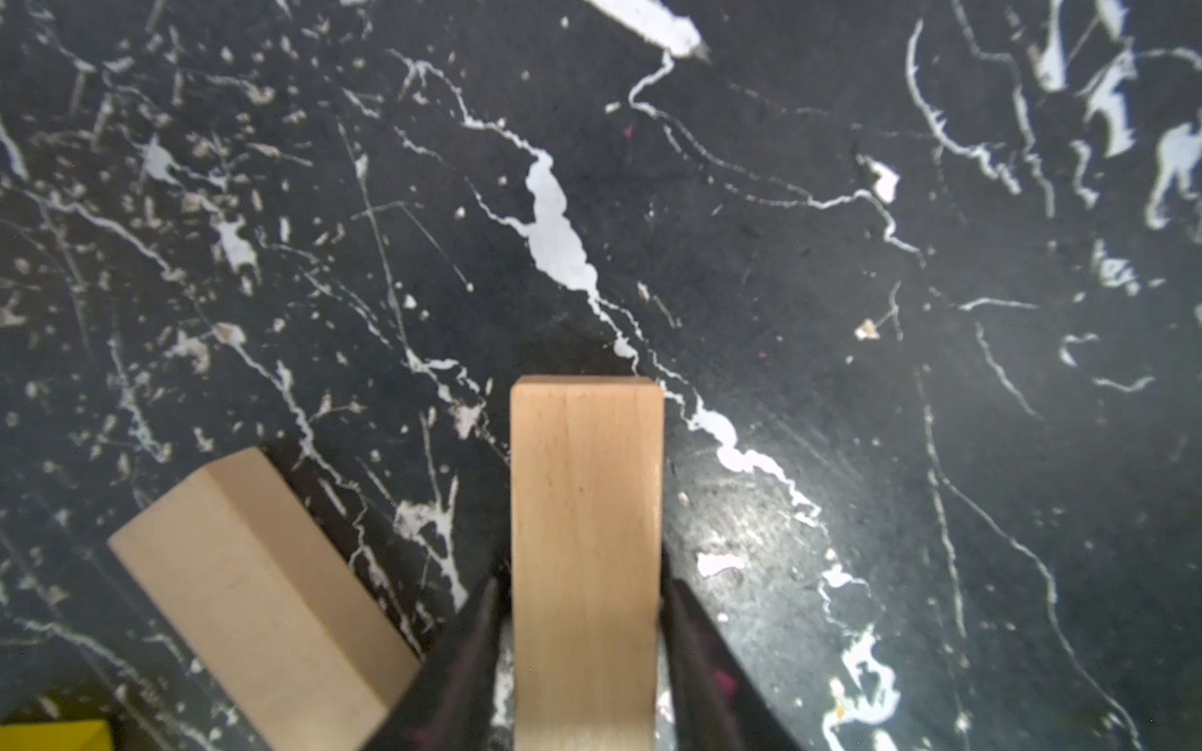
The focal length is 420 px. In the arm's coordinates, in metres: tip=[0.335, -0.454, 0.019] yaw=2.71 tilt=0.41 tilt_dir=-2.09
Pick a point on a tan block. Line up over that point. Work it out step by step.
Tan block: pixel (586, 494)
Spot straight below the gripper: (589, 605)
Error right in the picture: about -0.001 m
Error up in the picture: about 0.029 m
Picture right, in the arm's axes = (cos(yaw), sin(yaw)) = (cos(2.71), sin(2.71)) = (-0.908, 0.418)
Picture up, in the arm's axes = (-sin(yaw), cos(yaw)) = (-0.418, -0.908)
Move = error right * picture right + error up * picture up = -0.001 * (-0.908, 0.418) + 0.029 * (-0.418, -0.908) = (-0.011, -0.027) m
Target = tip + move = (0.335, -0.454) + (-0.011, -0.027) = (0.324, -0.481) m
Length of the move = sqrt((-0.011)^2 + (-0.027)^2) = 0.029 m
Already lined up (within 0.02 m)? 0.029 >= 0.02, so no
